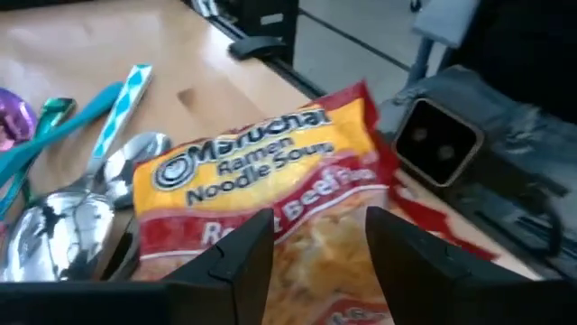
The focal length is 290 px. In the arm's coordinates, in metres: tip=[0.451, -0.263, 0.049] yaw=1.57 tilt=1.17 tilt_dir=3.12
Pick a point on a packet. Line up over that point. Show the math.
Packet: at (305, 163)
Going straight down, the gripper lands at: (317, 218)
Offset right in the image ≈ -0.005 m
Offset up in the image ≈ 0.025 m
Image right, in the arm's axes = (cos(yaw), sin(yaw)) = (cos(1.57), sin(1.57)) = (0.001, 1.000)
Image up, in the arm's axes = (-sin(yaw), cos(yaw)) = (-1.000, 0.001)
Move = offset right × image right + offset up × image up = -0.005 × (0.001, 1.000) + 0.025 × (-1.000, 0.001) = (-0.025, -0.005) m
New position = tip + move = (0.451, -0.263) + (-0.025, -0.005) = (0.426, -0.268) m
Length of the move = √((-0.025)² + (-0.005)²) = 0.025 m
Lined up before the move (within 0.02 m)? 0.025 ≥ 0.02, so no
